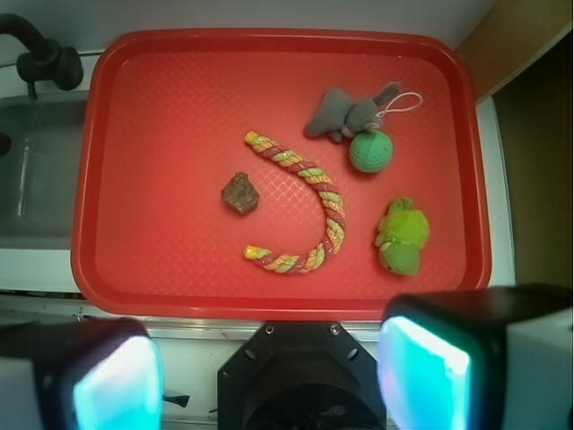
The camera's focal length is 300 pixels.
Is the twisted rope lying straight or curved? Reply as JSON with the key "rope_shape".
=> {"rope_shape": "curved"}
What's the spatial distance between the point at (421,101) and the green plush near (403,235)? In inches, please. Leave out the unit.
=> 6.2
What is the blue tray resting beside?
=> The tray is actually red, and it sits beside a sink with a dark faucet.
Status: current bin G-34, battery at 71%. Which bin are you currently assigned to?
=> I'm currently assigned to bin G-34.
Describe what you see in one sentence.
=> A red tray next to a sink holds a twisted colourful rope, a brown rock-like lump, a green ball, a grey plush animal and a green plush toy, with my gripper at the bottom of the view.
